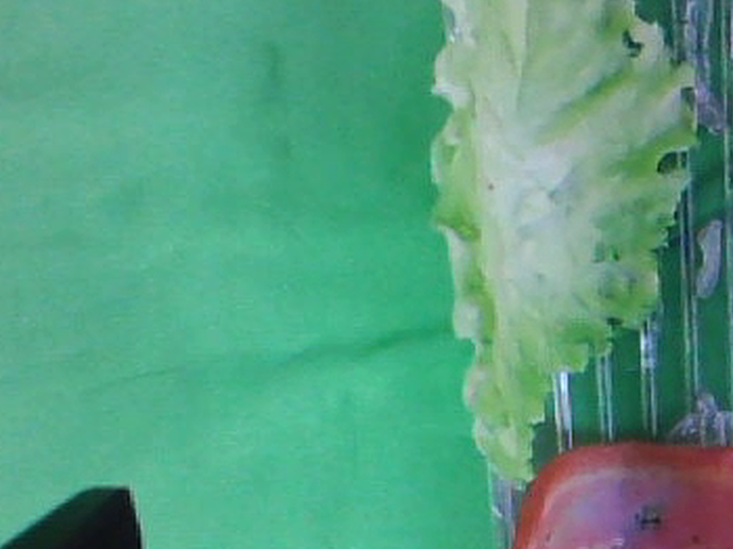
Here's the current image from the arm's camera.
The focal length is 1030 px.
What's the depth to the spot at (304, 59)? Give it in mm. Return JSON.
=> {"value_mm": 241}
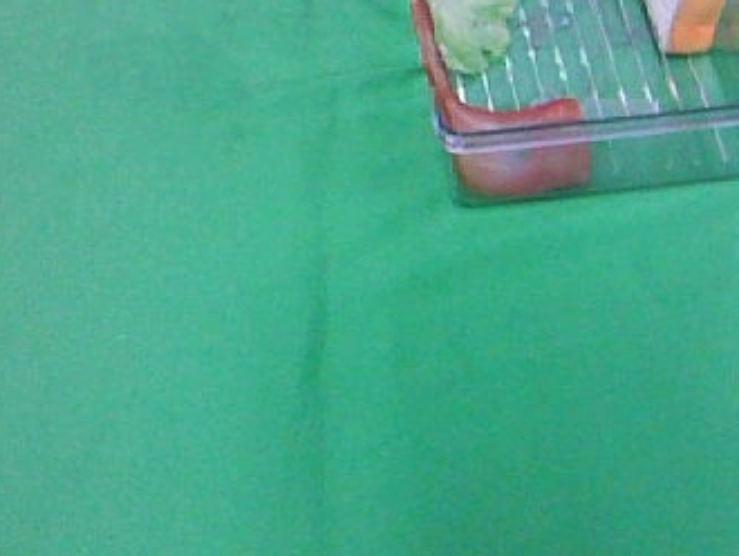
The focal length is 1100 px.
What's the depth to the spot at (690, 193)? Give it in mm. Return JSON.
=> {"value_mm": 428}
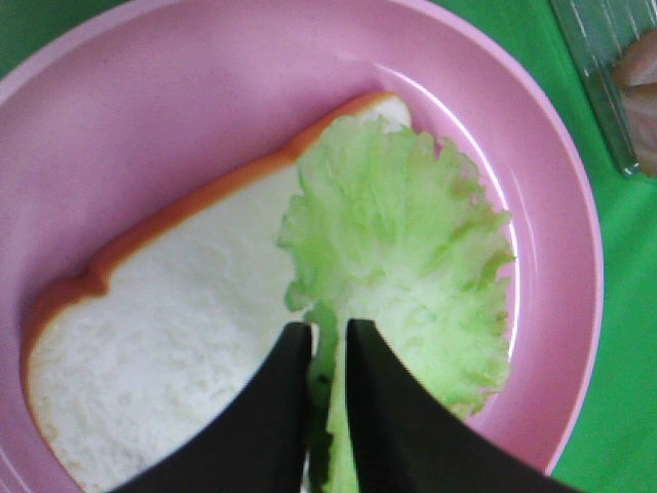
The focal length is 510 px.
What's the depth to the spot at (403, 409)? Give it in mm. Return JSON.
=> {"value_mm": 80}
